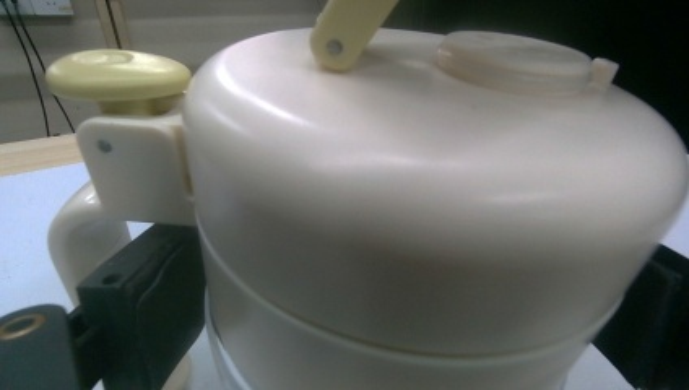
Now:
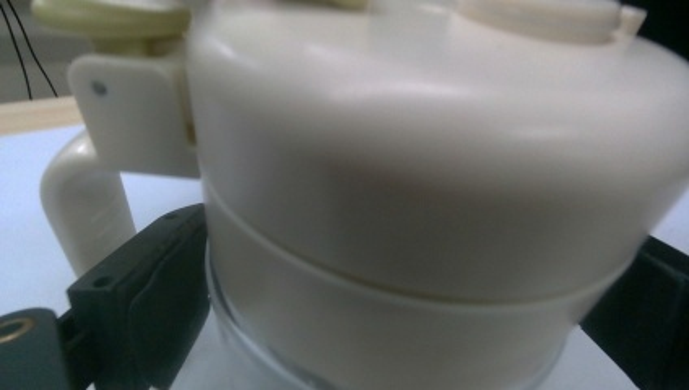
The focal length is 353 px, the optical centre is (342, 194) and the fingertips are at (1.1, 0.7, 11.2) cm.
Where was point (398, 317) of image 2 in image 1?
[393, 368]
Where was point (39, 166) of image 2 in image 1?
[52, 202]
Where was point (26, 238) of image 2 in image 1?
[31, 280]
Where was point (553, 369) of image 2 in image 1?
out of view
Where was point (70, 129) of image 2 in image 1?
[82, 165]
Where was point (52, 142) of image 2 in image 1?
[66, 178]
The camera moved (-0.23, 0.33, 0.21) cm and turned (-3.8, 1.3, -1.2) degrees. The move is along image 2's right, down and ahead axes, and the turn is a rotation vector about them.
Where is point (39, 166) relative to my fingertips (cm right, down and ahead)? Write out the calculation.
Same point in image 1: (52, 202)
Lens distortion: small
Without the rotation = (52, 202) rotated by (3.8, -1.3, 1.2) degrees = (38, 172)
Disparity in y = 172 - 166 = 6 px, too small to triangulate
Depth by eye ~ 19.1 cm
Right of the camera ~ -16.6 cm
Down from the camera ~ -1.5 cm
Offset = (right, down, depth) - fingertips = (-16.6, -1.5, 19.1) - (1.1, 0.7, 11.2) = (-17.7, -2.2, 7.9) cm
Between the fingers? no
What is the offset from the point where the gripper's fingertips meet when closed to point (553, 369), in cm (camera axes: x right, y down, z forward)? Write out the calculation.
Same point in image 1: out of view, so can't triangulate
Depth by eye ~ 13.0 cm
Right of the camera = (x - centre x) * depth / focal length = (553 - 342) * 13.0 / 353 = 7.8 cm
Down from the camera = (y - centre y) * depth / focal length = (369 - 194) * 13.0 / 353 = 6.4 cm
Offset = (right, down, depth) - fingertips = (7.8, 6.4, 13.0) - (1.1, 0.7, 11.2) = (6.7, 5.7, 1.8) cm
Between the fingers? no
